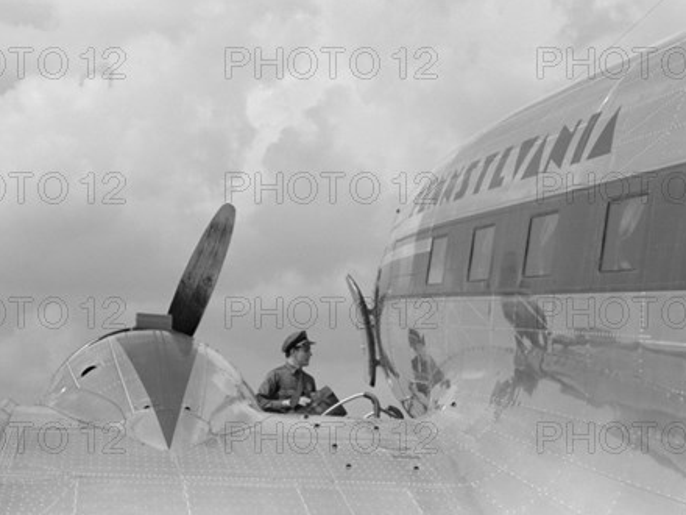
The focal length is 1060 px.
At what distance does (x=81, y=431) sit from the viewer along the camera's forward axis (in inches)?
263

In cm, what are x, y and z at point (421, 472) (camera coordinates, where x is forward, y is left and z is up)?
(678, -50, -137)

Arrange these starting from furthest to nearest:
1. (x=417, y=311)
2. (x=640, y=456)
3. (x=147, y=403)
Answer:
(x=417, y=311) > (x=147, y=403) > (x=640, y=456)

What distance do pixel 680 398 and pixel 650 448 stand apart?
410 mm

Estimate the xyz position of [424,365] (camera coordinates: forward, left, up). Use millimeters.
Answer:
(11326, -876, -1158)

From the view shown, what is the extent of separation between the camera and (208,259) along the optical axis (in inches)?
484

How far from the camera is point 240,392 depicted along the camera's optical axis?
9045mm

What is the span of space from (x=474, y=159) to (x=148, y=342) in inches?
140

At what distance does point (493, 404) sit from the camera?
8.61 m

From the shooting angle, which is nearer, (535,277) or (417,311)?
(535,277)

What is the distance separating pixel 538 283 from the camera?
8079mm

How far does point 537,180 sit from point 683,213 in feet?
7.89

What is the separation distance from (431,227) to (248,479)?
5.69m

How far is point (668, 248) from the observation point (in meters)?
6.23

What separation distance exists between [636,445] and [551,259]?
201 centimetres

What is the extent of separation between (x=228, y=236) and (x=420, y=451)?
5.68 metres

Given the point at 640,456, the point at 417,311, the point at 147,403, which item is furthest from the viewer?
the point at 417,311

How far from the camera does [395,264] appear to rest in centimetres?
1276

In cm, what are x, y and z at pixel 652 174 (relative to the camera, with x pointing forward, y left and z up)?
(656, -194, 52)

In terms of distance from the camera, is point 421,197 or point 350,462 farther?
point 421,197

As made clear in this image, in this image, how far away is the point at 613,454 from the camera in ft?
21.0

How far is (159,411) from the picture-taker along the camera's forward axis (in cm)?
769

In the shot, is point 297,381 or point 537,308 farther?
point 297,381
